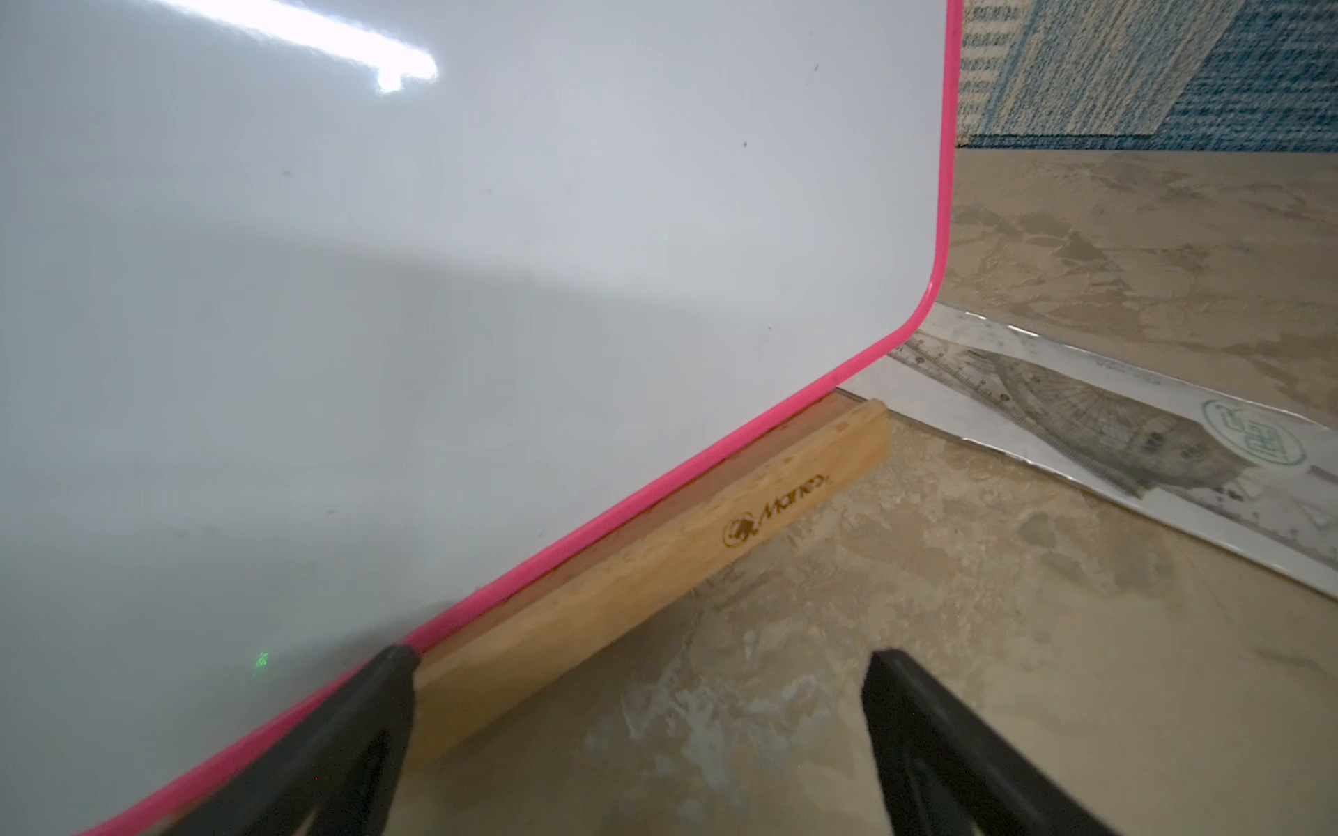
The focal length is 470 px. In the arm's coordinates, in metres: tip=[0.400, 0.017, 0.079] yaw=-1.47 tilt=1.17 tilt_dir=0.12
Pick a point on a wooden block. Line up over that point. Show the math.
Wooden block: pixel (653, 557)
Where the gripper would land: (656, 722)
Offset right in the image ~ 0.000 m
Offset up in the image ~ 0.024 m
Image right, in the arm's axes = (cos(yaw), sin(yaw)) = (cos(-1.47), sin(-1.47)) = (0.101, -0.995)
Image up, in the arm's axes = (-sin(yaw), cos(yaw)) = (0.995, 0.101)
Move = offset right * image right + offset up * image up = 0.000 * (0.101, -0.995) + 0.024 * (0.995, 0.101) = (0.024, 0.002) m
Target = tip + move = (0.400, 0.017) + (0.024, 0.002) = (0.424, 0.019) m
Distance to move = sqrt(0.024**2 + 0.002**2) = 0.024 m
Lined up before the move (within 0.02 m)? 0.024 >= 0.02, so no
